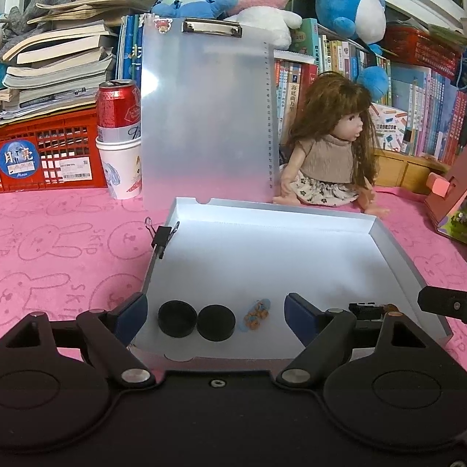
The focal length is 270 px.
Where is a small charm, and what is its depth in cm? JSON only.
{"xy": [256, 315], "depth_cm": 23.6}
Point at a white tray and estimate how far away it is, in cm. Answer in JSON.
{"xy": [398, 252], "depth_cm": 30.3}
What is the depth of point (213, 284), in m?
0.276
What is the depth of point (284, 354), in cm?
21.3
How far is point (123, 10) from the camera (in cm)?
31.3
